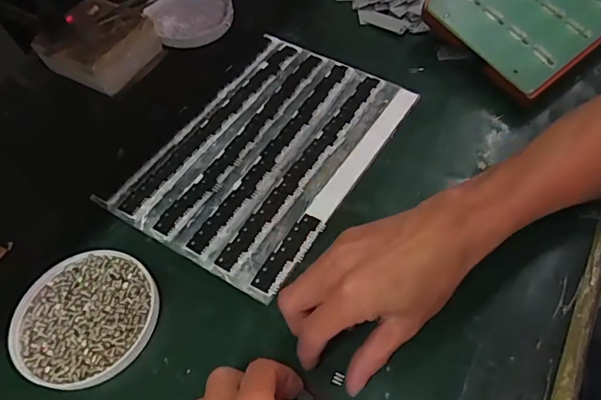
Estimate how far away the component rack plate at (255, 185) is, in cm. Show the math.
Endpoints: (324, 56), (181, 256)
Real size ≈ 22.5 cm
Apparent size = √((324 - 181)² + (256 - 56)²) = 246 px
Focal length ≈ 460 px
Distance from the camera = focal length · real size / apparent size = 460 · 22.5 / 246 = 42.1 cm
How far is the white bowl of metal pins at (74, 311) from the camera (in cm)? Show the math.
Endpoints: (10, 321), (157, 321)
Real size ≈ 10.9 cm
Apparent size = 157 - 10 = 147 px
Distance from the camera = focal length · real size / apparent size = 460 · 10.9 / 147 = 34.1 cm
